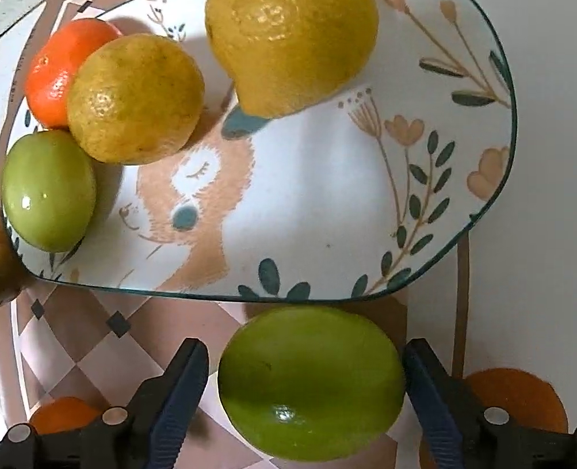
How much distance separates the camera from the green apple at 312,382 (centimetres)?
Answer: I'd say 8.6 centimetres.
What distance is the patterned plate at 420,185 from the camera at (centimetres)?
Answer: 12.3 centimetres, roughly.
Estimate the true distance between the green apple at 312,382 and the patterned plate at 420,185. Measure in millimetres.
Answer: ~80 millimetres
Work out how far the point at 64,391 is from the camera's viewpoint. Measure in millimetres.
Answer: 185 millimetres from the camera.
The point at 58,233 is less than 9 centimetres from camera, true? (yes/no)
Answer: no
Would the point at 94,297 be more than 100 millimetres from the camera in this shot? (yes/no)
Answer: yes
